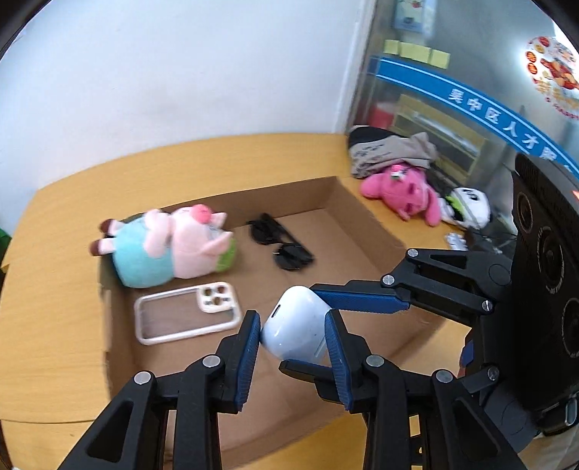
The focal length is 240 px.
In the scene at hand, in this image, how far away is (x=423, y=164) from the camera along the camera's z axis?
0.582 m

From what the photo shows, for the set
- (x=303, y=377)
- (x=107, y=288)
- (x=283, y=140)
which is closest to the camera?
(x=303, y=377)

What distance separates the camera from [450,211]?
0.571 m

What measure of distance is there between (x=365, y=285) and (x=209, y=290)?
0.800 feet

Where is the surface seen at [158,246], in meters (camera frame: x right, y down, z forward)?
(-0.163, 0.011, 0.258)

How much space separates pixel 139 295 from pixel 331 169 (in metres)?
0.616

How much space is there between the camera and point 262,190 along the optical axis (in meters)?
0.403

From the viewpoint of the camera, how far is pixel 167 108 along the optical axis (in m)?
0.632

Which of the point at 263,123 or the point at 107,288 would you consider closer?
the point at 107,288

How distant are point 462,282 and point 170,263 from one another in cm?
30.8

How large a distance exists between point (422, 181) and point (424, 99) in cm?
45.3

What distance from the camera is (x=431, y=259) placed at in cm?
12.7

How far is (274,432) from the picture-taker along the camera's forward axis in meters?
0.193

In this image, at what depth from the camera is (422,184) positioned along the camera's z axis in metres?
0.526

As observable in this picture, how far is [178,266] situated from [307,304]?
22.6 centimetres

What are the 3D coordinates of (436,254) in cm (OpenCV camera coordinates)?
(9.3, 1.1, 12.7)

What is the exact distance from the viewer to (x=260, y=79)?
72.0 cm

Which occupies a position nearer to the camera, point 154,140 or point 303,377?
point 303,377

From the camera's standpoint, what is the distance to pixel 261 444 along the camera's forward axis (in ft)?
0.536

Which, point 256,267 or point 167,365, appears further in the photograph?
point 256,267

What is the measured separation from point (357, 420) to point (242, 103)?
3.063 ft

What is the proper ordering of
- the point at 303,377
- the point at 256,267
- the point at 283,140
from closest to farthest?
the point at 303,377
the point at 256,267
the point at 283,140

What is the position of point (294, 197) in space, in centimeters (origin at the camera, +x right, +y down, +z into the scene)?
(0.9, -7.3, 45.3)
